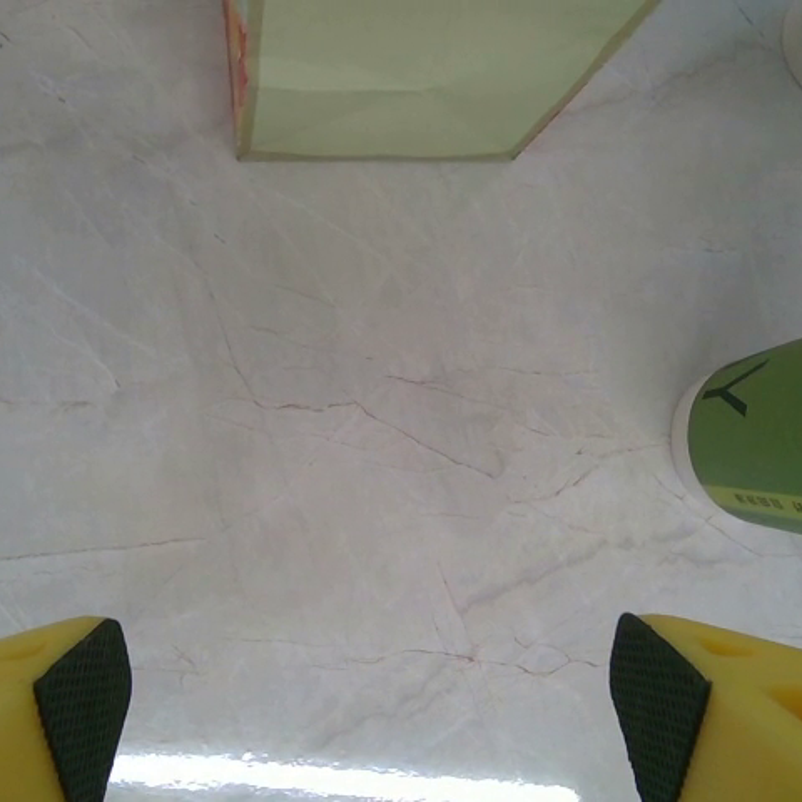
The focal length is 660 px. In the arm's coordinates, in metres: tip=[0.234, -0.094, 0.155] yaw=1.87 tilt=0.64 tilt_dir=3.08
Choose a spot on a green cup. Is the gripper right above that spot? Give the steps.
Green cup: at (792, 438)
Where the gripper would land: (264, 558)
Gap right in the image: about 0.153 m
Gap up in the image: about 0.038 m
Image right, in the arm's axes = (cos(yaw), sin(yaw)) = (cos(1.87), sin(1.87)) = (-0.295, 0.956)
Image up, in the arm's axes = (-sin(yaw), cos(yaw)) = (-0.956, -0.295)
Move = gap right * image right + gap up * image up = 0.153 * (-0.295, 0.956) + 0.038 * (-0.956, -0.295) = (-0.081, 0.135) m
Target = tip + move = (0.234, -0.094) + (-0.081, 0.135) = (0.153, 0.041) m
Length of the move = sqrt((-0.081)^2 + 0.135^2) = 0.157 m
Lined up (within 0.02 m)? 0.157 >= 0.02, so no
